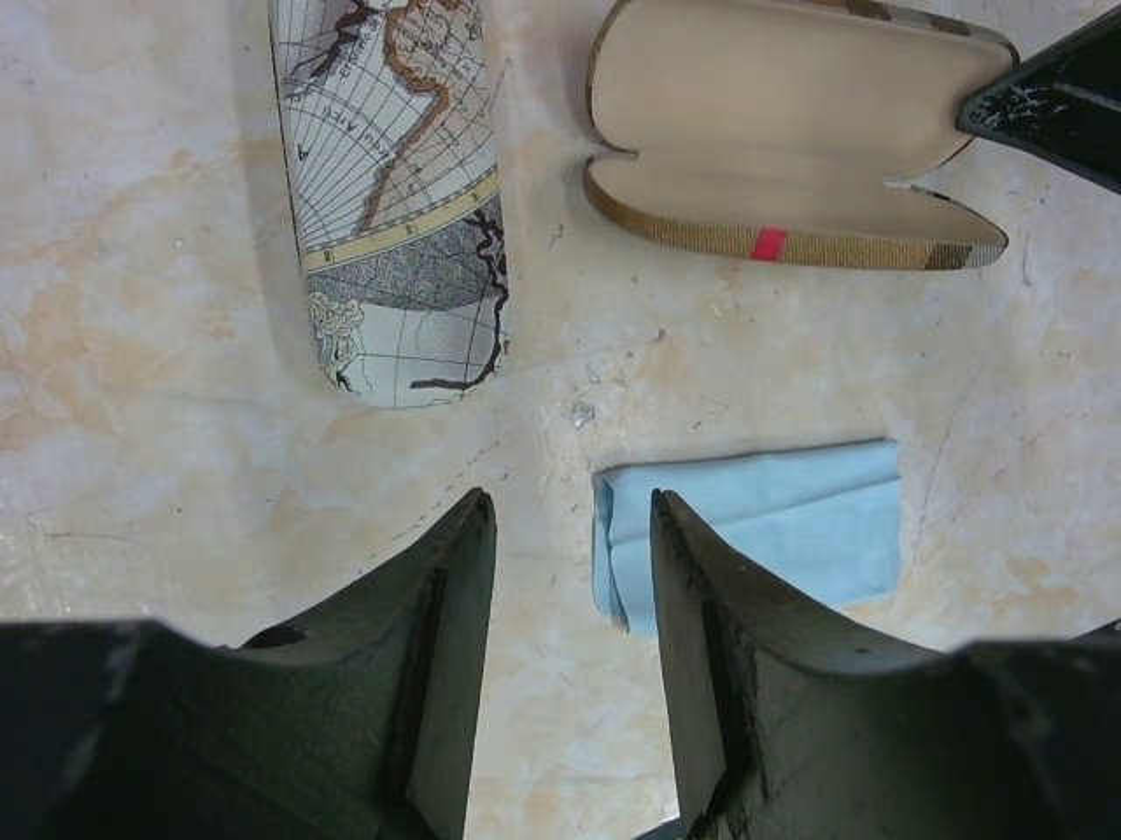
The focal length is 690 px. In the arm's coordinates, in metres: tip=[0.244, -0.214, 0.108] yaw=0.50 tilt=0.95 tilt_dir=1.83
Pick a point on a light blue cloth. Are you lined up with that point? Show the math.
Light blue cloth: pixel (811, 515)
Where the gripper would land if lowered vertically: (490, 487)
Gap right in the image ~ 0.135 m
Gap up in the image ~ -0.014 m
Image right, in the arm's axes = (cos(yaw), sin(yaw)) = (cos(0.50), sin(0.50)) = (0.878, 0.479)
Image up, in the arm's axes = (-sin(yaw), cos(yaw)) = (-0.479, 0.878)
Move = gap right * image right + gap up * image up = 0.135 * (0.878, 0.479) + (-0.014) * (-0.479, 0.878) = (0.125, 0.052) m
Goal = tip + move = (0.244, -0.214) + (0.125, 0.052) = (0.369, -0.162) m
Distance to move = sqrt(0.125**2 + 0.052**2) = 0.135 m
Lined up (within 0.02 m)? 0.135 >= 0.02, so no
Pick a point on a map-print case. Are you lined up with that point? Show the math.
Map-print case: pixel (382, 95)
Where the gripper would land if lowered vertically: (490, 487)
Gap right in the image ~ -0.039 m
Gap up in the image ~ 0.112 m
Image right, in the arm's axes = (cos(yaw), sin(yaw)) = (cos(0.50), sin(0.50)) = (0.878, 0.479)
Image up, in the arm's axes = (-sin(yaw), cos(yaw)) = (-0.479, 0.878)
Move = gap right * image right + gap up * image up = -0.039 * (0.878, 0.479) + 0.112 * (-0.479, 0.878) = (-0.088, 0.080) m
Goal = tip + move = (0.244, -0.214) + (-0.088, 0.080) = (0.156, -0.134) m
Distance to move = sqrt((-0.088)**2 + 0.080**2) = 0.119 m
Lined up (within 0.02 m)? 0.119 >= 0.02, so no
